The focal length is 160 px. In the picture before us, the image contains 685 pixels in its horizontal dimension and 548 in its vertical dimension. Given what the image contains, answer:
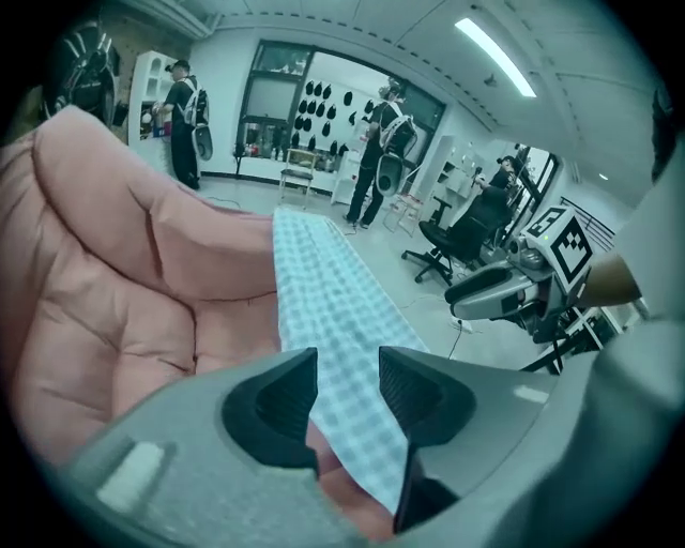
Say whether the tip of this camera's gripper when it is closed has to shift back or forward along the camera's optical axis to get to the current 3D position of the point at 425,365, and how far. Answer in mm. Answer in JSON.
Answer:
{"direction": "back", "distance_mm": 49}

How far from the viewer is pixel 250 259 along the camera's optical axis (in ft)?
0.940

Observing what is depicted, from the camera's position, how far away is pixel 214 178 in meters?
2.149

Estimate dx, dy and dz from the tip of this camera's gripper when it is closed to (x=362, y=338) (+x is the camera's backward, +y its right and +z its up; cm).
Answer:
(-10.9, 1.7, -4.9)

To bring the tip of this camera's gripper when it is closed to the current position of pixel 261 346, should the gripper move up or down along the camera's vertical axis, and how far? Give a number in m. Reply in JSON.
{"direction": "down", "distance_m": 0.112}

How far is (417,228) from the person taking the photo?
2.671 meters

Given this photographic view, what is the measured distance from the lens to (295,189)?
2.548m

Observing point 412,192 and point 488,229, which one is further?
point 412,192

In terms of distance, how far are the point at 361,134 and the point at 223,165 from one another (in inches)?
97.22

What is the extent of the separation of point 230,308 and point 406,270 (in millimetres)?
1552

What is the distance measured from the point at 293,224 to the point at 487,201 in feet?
5.699

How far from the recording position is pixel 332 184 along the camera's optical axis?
8.917 ft

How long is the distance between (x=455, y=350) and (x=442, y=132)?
3.532 m

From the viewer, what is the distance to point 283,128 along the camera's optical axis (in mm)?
2180

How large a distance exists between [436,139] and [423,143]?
0.268 meters

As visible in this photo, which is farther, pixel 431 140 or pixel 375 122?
pixel 431 140

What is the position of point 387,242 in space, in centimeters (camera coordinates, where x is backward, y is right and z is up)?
(-195.9, 53.9, 30.4)

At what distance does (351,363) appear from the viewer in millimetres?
188

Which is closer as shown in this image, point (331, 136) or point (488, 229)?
point (488, 229)

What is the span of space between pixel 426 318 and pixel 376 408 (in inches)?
47.16

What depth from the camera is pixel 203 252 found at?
236 mm

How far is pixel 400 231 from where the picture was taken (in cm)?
238.5

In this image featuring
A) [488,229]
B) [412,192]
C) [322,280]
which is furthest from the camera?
[412,192]

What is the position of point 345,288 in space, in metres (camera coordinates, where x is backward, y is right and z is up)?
(-0.282, 0.001, -0.038)

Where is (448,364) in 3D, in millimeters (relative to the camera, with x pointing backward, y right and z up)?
(-58, 46, -43)

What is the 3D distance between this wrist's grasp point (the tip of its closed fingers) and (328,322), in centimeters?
12.9

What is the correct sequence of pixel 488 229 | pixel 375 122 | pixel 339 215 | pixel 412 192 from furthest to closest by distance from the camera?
pixel 412 192 > pixel 339 215 > pixel 375 122 > pixel 488 229
